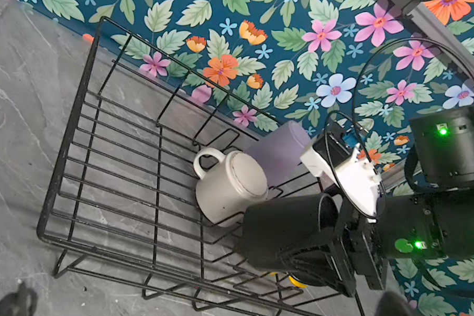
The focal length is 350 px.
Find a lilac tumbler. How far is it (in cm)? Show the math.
Pixel: (283, 149)
Edge pixels: (269, 134), (295, 168)
Apparent span = sqrt((295 - 269)**2 + (168 - 134)**2) = 43 px
Physical span ~ 6.9 cm
Distance = focal length * physical span / apparent span = 350 * 6.9 / 43 = 56.2 cm
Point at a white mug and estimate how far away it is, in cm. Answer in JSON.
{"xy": [230, 186], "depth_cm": 49.6}
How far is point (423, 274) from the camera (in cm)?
82.8
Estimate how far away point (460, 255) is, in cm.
30.3
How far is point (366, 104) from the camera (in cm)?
82.9
